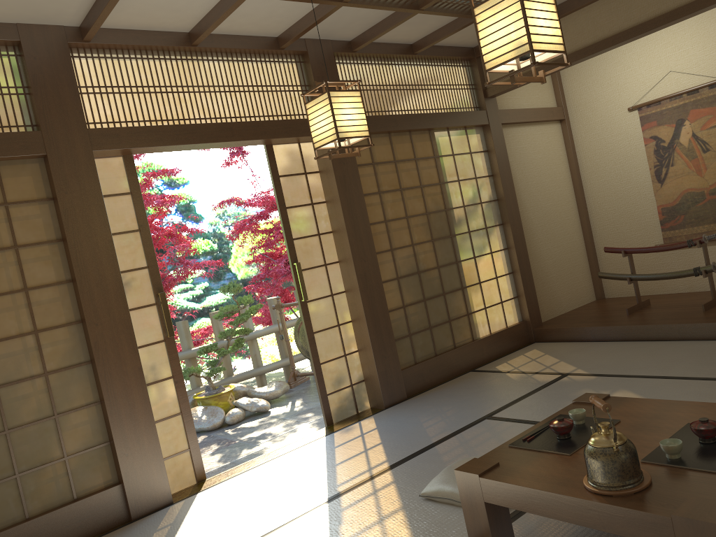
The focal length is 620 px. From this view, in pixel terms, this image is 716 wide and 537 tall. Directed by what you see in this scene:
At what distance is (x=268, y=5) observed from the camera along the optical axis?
4.09 metres

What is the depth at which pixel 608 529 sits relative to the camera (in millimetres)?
1998

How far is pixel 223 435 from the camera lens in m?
5.64

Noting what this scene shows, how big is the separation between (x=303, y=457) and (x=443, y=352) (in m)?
1.85

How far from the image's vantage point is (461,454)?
3608 millimetres

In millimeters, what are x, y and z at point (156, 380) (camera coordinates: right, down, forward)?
(-1320, 733, 4073)

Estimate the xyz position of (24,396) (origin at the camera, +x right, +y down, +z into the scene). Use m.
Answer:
(-1.88, 0.72, 3.50)

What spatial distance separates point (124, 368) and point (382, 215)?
2.47m

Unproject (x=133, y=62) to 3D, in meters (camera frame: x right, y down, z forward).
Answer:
(-1.48, -1.36, 4.08)

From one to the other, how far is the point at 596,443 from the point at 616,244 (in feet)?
17.4

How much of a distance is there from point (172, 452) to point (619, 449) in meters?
2.99

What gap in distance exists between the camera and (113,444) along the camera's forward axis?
12.1 ft

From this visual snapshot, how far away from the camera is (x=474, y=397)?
4.72 metres

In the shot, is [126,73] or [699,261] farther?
[699,261]

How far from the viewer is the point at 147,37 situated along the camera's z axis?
4067 millimetres

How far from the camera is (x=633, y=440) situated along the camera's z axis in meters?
2.43

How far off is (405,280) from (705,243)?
8.81ft

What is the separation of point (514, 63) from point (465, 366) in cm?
362

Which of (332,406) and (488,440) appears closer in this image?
(488,440)

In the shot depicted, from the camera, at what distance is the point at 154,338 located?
4.09m

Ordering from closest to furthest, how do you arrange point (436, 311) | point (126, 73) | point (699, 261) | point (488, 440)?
point (488, 440), point (126, 73), point (436, 311), point (699, 261)

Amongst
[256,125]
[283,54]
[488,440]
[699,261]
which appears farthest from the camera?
[699,261]

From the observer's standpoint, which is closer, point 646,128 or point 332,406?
point 332,406
